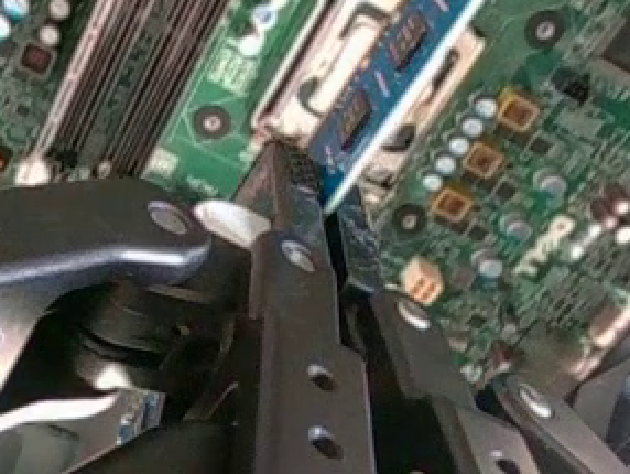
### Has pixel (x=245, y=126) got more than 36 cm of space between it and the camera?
no

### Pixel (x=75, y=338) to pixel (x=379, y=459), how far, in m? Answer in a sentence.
Between pixel (x=75, y=338) and pixel (x=379, y=459), the distance is 0.042 m.

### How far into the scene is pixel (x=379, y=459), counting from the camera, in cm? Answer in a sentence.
Along the camera's viewing axis, pixel (x=379, y=459) is 11.0 cm out.

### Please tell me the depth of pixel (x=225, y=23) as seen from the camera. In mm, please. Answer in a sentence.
The z-distance from the camera to pixel (x=225, y=23) is 268 mm.

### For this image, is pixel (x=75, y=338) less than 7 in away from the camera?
yes

